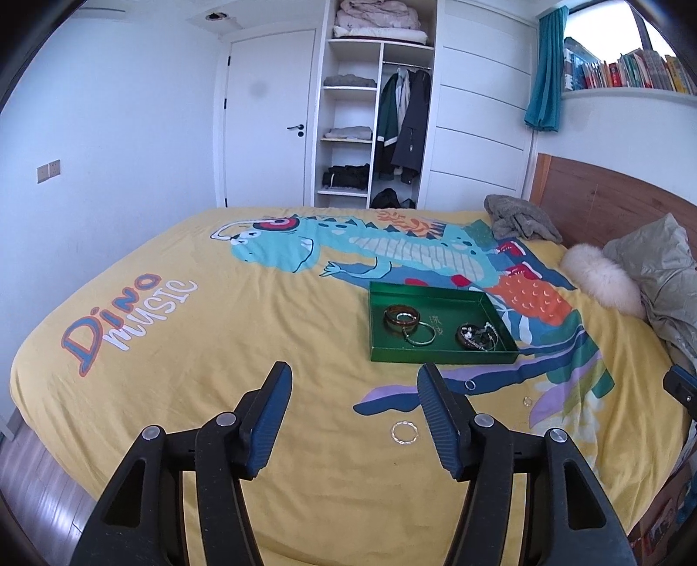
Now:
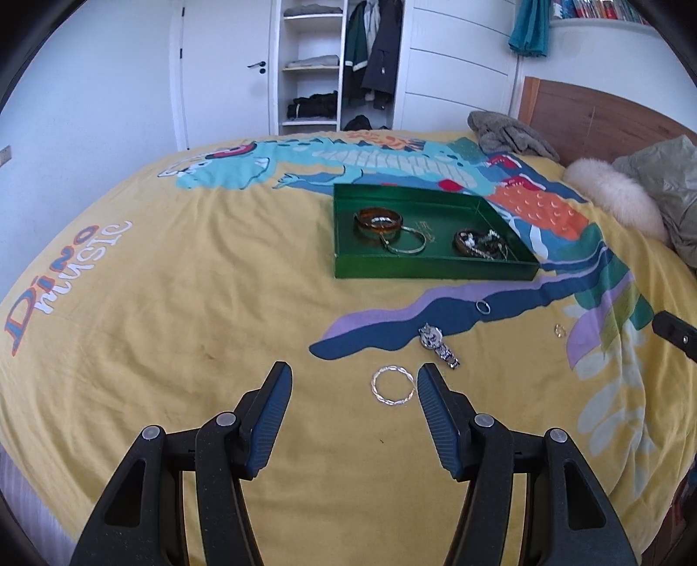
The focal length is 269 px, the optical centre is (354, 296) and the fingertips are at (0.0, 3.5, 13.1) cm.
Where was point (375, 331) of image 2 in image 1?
[395, 399]
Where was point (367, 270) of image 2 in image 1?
[392, 357]
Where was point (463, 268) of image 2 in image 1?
[460, 356]
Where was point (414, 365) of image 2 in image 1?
[419, 421]
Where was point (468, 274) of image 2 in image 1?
[464, 360]
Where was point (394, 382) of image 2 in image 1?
[405, 431]
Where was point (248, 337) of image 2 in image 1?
[311, 396]
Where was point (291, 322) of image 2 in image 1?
[340, 389]
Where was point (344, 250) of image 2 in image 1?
[377, 342]
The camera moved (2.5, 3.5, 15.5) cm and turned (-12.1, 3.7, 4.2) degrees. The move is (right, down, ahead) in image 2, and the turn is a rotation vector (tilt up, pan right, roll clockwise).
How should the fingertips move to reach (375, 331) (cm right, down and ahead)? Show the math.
Match in image 1: (395, 399)
Lens distortion: small
Without the rotation = (395, 399) rotated by (12.1, -3.7, -4.2) degrees = (381, 335)
Parallax in x = 381 - 375 = 6 px, too small to triangulate
Depth by eye ≈ 26.9 cm
Right of the camera = (x - centre x) · depth / focal length = (375 - 354) · 26.9 / 269 = 2.1 cm
Down from the camera = (y - centre y) · depth / focal length = (331 - 296) · 26.9 / 269 = 3.5 cm
Offset = (right, down, depth) - fingertips = (2.1, 3.5, 26.9) - (0.0, 3.5, 13.1) = (2.1, 0.0, 13.8) cm
Is that point where the fingertips would close? no
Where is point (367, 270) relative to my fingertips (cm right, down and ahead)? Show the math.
Match in image 1: (392, 357)
Lens distortion: too large to triangulate
Depth by eye ≈ 31.4 cm
Right of the camera = (x - centre x) · depth / focal length = (367 - 354) · 31.4 / 269 = 1.5 cm
Down from the camera = (y - centre y) · depth / focal length = (270 - 296) · 31.4 / 269 = -3.0 cm
Offset = (right, down, depth) - fingertips = (1.5, -3.0, 31.4) - (0.0, 3.5, 13.1) = (1.5, -6.5, 18.3) cm
Is that point where the fingertips would close? no
